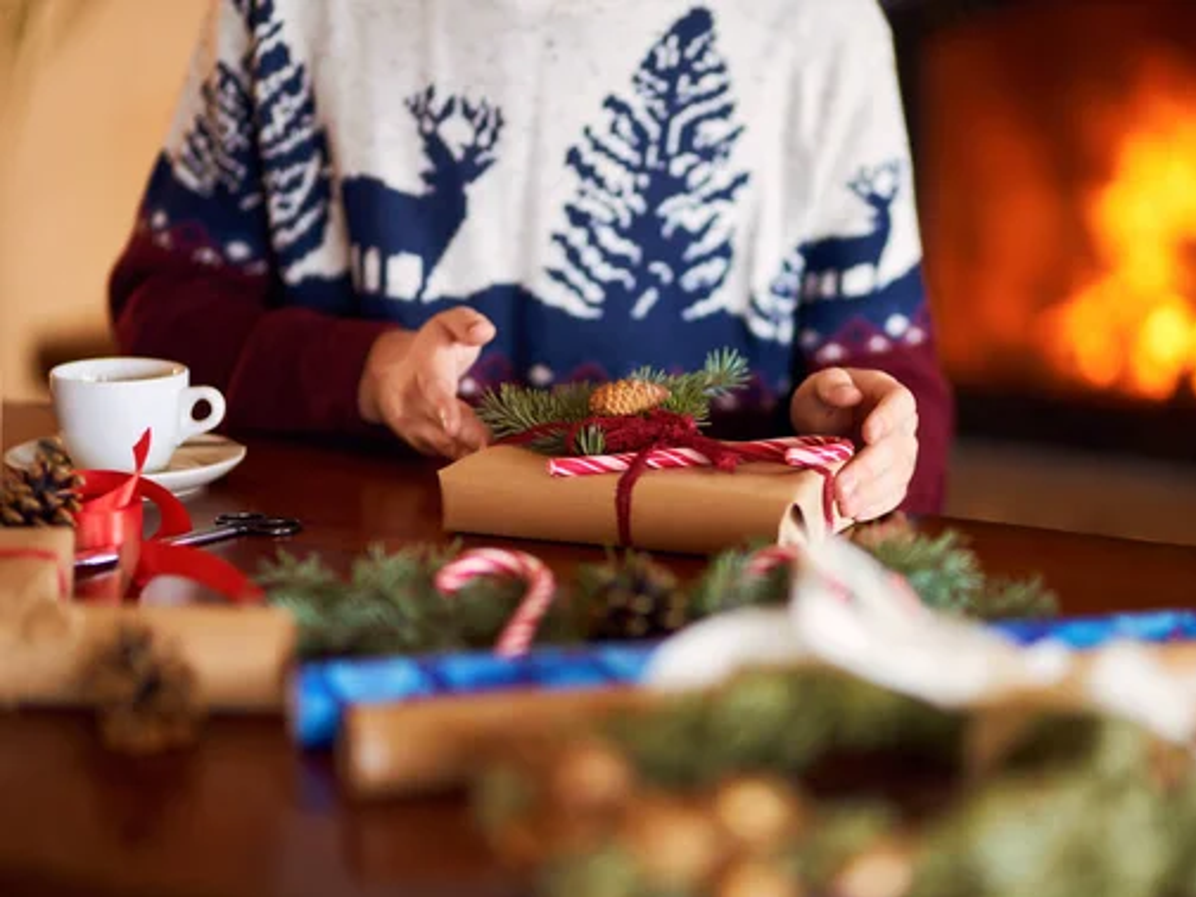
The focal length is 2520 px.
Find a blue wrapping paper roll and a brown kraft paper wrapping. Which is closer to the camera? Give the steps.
Blue wrapping paper roll: at (444, 677), depth ≈ 116.9 cm
Brown kraft paper wrapping: at (653, 518), depth ≈ 147.8 cm
Compare the depths: 116.9 < 147.8
Closer: blue wrapping paper roll
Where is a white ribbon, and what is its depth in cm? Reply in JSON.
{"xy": [981, 675], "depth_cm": 110.6}
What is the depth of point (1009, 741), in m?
1.095
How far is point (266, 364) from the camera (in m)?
1.942
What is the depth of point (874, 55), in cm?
203.5
